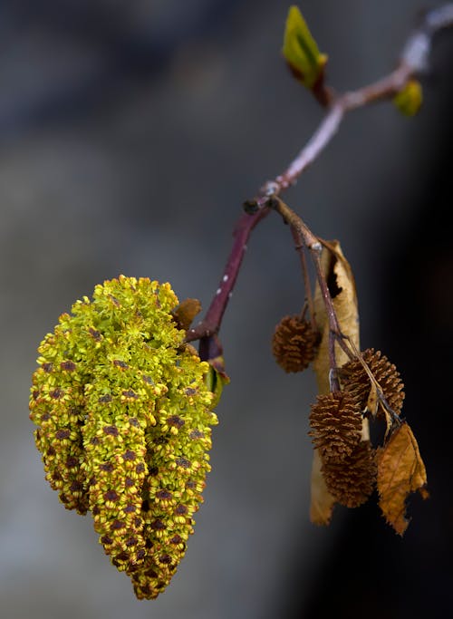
<question>At what distance from the camera does the alder cone seen at (380,375) appear?
[A] 209mm [B] 324mm</question>
<answer>A</answer>
<question>From the camera, how far is the small brown cone seen at (335,425)?
[A] 203mm [B] 319mm [C] 130mm [D] 83mm</question>
<answer>A</answer>
<question>What distance separates the dark red branch segment seen at (227,277) from the camera?
[A] 129mm [B] 222mm [C] 75mm [D] 382mm</question>
<answer>B</answer>
<question>What depth does the camera see pixel (170,460) at?
[A] 196mm [B] 89mm [C] 132mm</question>
<answer>A</answer>
